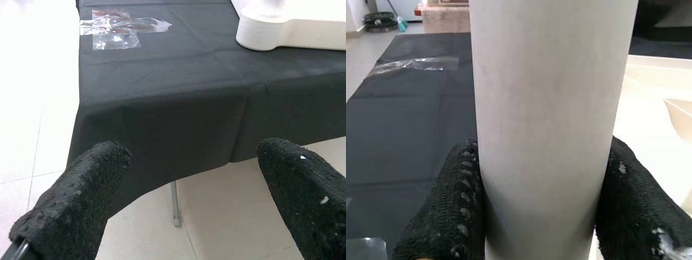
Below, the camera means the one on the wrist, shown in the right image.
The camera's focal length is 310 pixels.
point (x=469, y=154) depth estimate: 8cm
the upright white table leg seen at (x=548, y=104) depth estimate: 6cm
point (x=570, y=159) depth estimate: 6cm
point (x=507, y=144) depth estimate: 6cm
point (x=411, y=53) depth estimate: 66cm
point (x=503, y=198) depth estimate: 7cm
